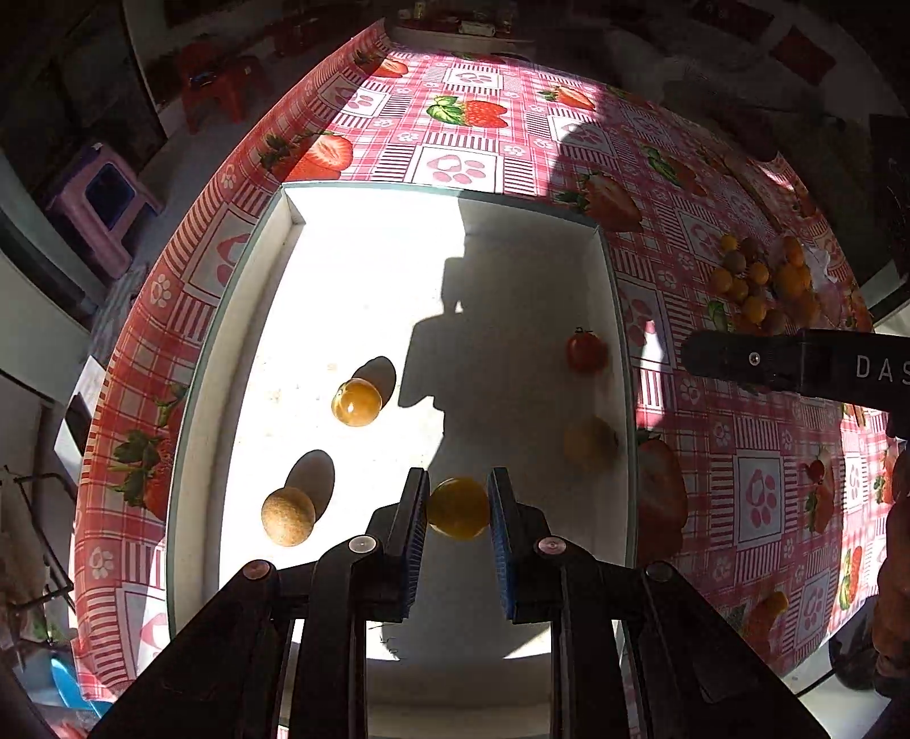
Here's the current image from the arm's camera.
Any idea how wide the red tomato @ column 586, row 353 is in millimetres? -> 25 mm
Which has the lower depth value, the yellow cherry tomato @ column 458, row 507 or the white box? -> the yellow cherry tomato
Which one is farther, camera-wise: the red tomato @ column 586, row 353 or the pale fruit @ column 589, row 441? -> the red tomato
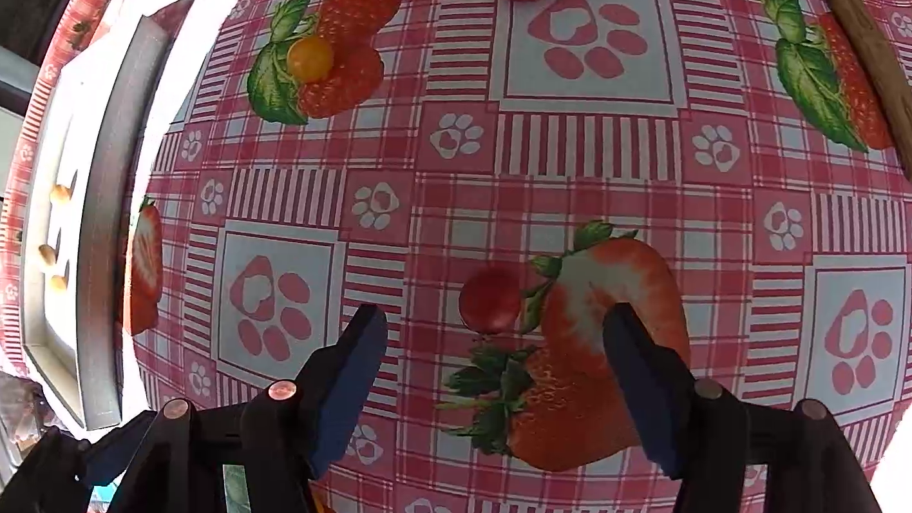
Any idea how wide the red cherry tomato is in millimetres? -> 20 mm
